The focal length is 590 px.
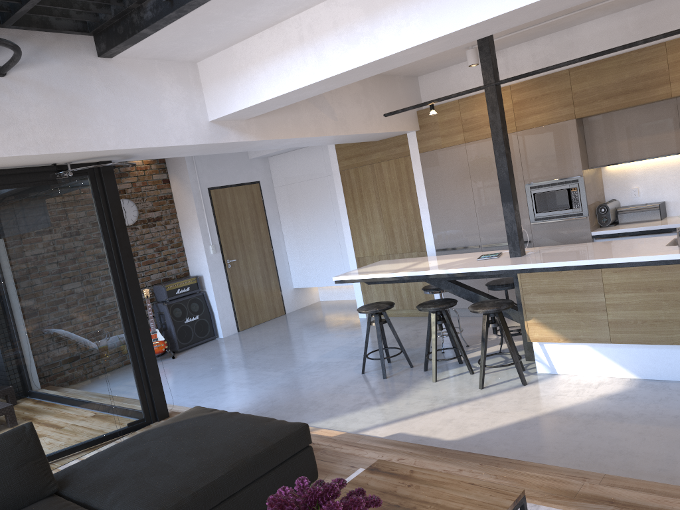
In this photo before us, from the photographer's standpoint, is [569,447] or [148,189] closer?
[569,447]

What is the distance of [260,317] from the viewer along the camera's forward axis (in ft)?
29.3

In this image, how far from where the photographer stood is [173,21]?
3486mm

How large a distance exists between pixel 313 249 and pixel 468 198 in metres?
3.10

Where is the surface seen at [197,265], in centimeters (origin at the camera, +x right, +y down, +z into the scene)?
(-204, 2, 841)

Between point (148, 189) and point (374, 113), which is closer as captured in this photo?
point (374, 113)

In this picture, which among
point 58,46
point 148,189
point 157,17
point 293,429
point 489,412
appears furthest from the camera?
point 148,189

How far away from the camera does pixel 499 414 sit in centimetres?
406

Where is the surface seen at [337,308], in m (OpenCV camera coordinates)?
(-0.04, 0.68, 9.01)

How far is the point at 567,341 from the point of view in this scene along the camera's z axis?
442 cm

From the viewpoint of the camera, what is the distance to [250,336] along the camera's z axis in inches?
321

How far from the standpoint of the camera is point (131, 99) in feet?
13.3

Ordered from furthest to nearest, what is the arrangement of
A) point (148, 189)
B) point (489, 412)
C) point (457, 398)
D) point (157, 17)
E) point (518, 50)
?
point (148, 189) → point (518, 50) → point (457, 398) → point (489, 412) → point (157, 17)

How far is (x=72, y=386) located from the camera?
4.33m

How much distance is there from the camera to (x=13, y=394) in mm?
4126

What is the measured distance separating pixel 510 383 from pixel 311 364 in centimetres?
228

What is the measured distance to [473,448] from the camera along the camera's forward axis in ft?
11.9

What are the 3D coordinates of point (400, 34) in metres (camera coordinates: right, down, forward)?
(0.35, -1.31, 3.36)

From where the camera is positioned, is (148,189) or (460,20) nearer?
(460,20)

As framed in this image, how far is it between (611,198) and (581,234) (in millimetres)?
678

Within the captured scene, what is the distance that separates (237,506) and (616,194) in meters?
5.20

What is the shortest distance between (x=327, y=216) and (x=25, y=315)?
5.11 metres

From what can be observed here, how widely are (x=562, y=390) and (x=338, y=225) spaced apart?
4.88m
